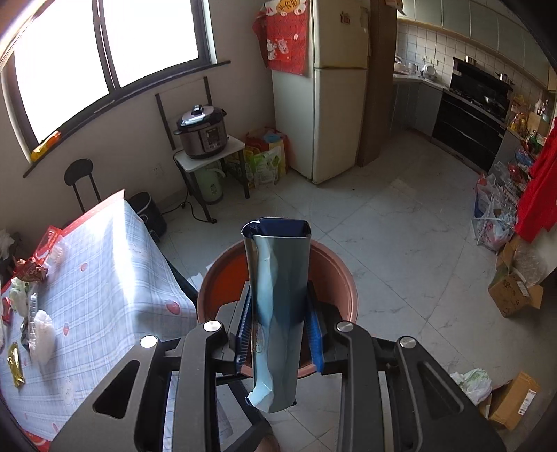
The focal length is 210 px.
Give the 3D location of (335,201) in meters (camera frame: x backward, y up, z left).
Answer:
(-1.437, 0.203, -0.398)

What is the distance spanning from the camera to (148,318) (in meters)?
0.250

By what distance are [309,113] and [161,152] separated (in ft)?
3.298

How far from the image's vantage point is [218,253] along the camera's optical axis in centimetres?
122.7

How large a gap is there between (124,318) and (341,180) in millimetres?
1615

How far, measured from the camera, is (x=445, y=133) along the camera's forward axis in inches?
72.06

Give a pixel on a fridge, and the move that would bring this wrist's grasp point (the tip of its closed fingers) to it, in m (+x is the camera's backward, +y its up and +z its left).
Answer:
[334, 104], offset (-0.983, 0.808, -0.348)

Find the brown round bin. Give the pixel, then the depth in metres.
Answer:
(334, 277), 0.362 metres

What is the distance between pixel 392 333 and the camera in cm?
84.8

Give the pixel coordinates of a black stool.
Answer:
(79, 171)

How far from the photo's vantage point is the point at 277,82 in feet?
3.951

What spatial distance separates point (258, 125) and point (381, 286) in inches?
57.36

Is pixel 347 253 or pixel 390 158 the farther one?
pixel 390 158

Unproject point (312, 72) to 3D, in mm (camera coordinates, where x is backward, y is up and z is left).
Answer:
(-933, 878, -195)

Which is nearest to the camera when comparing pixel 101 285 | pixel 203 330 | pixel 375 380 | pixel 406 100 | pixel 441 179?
pixel 375 380

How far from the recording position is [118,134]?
0.947 metres

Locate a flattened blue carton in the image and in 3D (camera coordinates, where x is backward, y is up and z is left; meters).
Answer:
[278, 305], at (-0.095, -0.034, -0.001)

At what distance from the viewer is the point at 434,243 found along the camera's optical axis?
114.7cm

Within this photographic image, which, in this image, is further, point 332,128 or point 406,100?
point 406,100

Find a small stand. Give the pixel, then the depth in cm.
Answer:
(235, 145), 117.9 cm

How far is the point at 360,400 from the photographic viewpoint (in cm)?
4.2

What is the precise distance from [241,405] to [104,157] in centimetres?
153.8
